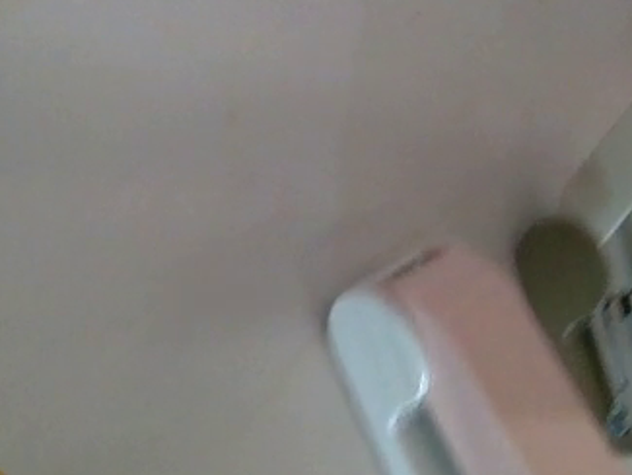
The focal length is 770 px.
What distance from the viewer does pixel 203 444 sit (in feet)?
0.47

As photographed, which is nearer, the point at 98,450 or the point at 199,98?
the point at 98,450

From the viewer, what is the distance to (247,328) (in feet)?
0.50

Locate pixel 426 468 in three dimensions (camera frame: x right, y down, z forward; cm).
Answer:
(2.2, 4.6, 15.4)

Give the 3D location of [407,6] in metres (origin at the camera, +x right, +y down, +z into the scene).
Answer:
(0.023, -0.059, 0.193)

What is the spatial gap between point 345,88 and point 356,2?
2.3 centimetres

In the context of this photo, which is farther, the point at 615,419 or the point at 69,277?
the point at 615,419

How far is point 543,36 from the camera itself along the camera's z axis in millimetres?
222

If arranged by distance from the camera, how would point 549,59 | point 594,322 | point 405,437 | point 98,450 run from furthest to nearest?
1. point 549,59
2. point 594,322
3. point 405,437
4. point 98,450

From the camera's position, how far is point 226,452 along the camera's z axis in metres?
0.14

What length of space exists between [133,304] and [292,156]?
0.05 m

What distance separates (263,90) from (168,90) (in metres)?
0.02

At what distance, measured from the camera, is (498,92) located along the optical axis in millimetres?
206

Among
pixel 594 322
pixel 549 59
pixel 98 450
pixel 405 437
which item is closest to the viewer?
pixel 98 450

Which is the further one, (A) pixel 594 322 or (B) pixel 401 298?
(A) pixel 594 322

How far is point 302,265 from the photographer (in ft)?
0.53

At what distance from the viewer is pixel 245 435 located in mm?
148

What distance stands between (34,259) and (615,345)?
13.5cm

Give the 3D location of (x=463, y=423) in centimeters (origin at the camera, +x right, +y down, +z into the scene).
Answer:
(2.7, 3.4, 14.0)

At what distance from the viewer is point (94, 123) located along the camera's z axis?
0.467 feet

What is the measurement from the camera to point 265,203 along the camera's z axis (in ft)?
0.52

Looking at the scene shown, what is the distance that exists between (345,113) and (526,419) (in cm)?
7.8

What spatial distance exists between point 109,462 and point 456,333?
0.07 meters
